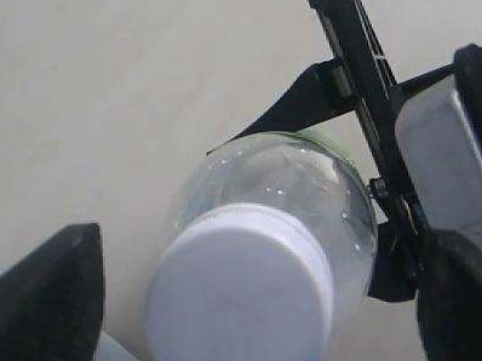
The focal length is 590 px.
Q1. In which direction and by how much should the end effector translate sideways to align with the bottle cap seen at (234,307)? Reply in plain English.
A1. 0.007 m to the left.

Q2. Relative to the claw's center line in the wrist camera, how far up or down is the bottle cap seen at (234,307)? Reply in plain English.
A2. Go 0.007 m down.

